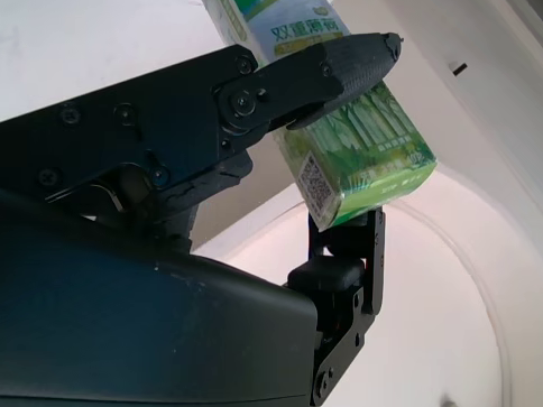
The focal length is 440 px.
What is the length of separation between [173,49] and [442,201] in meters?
0.473

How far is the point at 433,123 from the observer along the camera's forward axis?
3.122 ft

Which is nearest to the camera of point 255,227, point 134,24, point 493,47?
point 134,24

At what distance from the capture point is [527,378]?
0.780 metres

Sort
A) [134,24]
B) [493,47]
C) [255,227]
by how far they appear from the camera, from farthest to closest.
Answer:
[493,47], [255,227], [134,24]

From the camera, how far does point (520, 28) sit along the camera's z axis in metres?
1.043

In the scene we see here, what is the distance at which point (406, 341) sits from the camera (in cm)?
74.9

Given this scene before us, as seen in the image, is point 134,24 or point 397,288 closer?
point 134,24

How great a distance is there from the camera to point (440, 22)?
984mm

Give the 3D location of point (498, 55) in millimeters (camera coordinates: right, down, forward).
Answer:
(551, -359, 1030)

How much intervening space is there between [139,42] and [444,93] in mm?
706

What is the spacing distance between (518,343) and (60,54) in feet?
2.751

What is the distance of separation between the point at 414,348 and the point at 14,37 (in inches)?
28.18

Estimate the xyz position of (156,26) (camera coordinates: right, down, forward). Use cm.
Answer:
(-13.7, -21.1, 52.0)

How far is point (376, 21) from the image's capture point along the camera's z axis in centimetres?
92.5

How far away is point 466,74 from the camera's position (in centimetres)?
100.4

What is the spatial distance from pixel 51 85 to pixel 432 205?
575mm

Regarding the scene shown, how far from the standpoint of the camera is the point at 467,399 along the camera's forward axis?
790 millimetres

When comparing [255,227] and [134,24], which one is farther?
[255,227]

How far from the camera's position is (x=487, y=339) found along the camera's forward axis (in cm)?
79.8

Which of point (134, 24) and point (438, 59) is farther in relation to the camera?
point (438, 59)

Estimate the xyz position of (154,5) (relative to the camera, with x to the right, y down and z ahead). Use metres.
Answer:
(-0.129, -0.219, 0.481)

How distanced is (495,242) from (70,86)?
671mm
